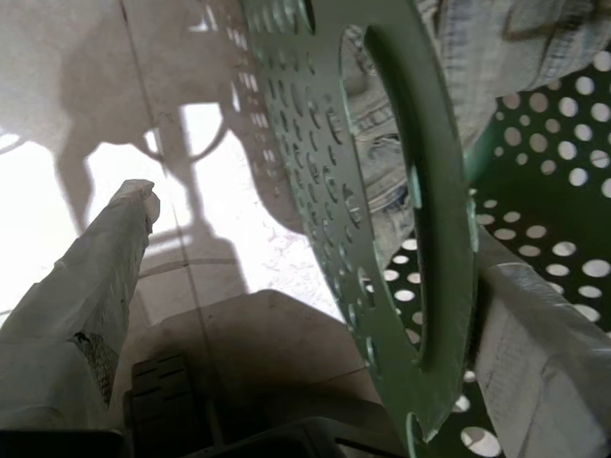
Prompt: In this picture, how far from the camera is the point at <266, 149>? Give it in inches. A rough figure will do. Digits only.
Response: 18

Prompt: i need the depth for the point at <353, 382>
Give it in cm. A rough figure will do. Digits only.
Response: 60

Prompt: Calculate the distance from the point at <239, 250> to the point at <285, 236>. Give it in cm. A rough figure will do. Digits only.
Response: 5

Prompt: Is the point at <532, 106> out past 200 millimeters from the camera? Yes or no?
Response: Yes.

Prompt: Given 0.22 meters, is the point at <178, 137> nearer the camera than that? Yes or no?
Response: No.

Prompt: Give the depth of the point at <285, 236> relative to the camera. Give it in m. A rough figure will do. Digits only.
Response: 0.51

